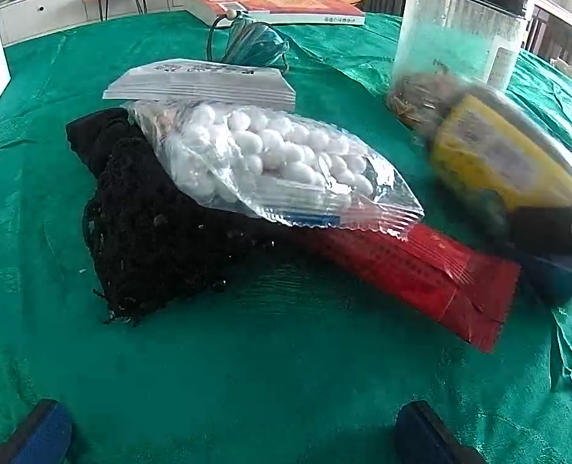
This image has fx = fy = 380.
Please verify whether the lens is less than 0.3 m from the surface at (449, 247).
Yes
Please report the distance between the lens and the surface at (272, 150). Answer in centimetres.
9.3 cm
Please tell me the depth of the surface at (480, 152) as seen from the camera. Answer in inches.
6.1 in
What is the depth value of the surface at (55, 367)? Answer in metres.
0.104 m
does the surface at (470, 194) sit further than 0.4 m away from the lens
No
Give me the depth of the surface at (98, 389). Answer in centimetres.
10.2 cm
